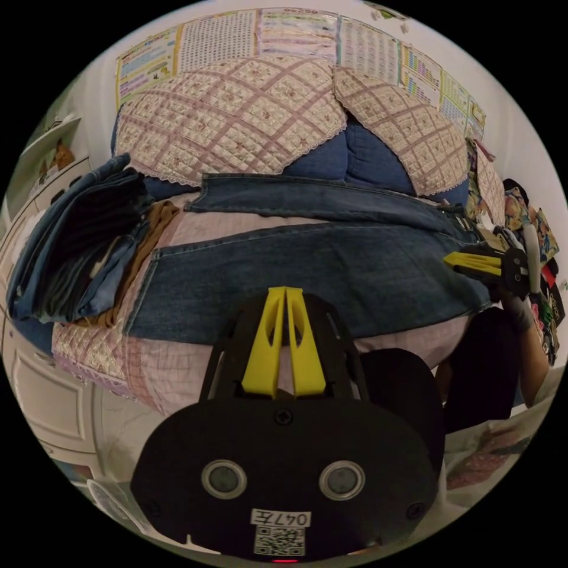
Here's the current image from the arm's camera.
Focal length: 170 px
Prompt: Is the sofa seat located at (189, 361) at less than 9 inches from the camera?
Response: nope

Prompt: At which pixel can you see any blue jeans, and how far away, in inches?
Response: (308, 272), 17.6 inches

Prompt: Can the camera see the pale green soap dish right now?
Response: nope

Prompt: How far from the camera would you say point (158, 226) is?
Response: Depth: 22.9 inches.

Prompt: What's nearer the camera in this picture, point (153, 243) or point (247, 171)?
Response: Point (153, 243) is the nearer one.

